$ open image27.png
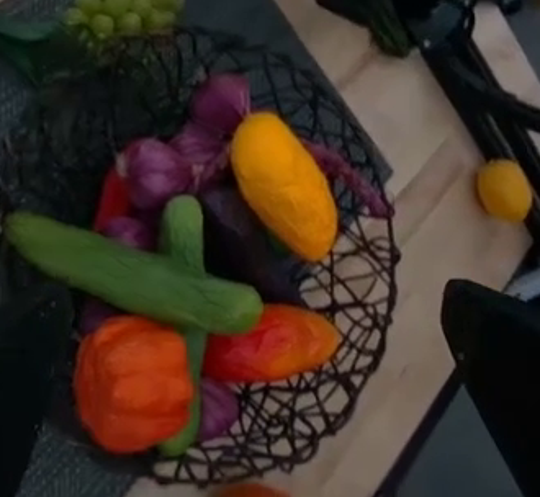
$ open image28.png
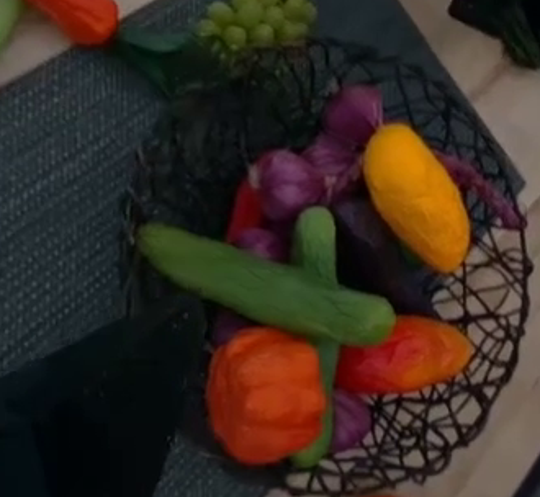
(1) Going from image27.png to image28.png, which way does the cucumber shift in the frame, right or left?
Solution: right
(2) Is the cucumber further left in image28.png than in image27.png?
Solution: no
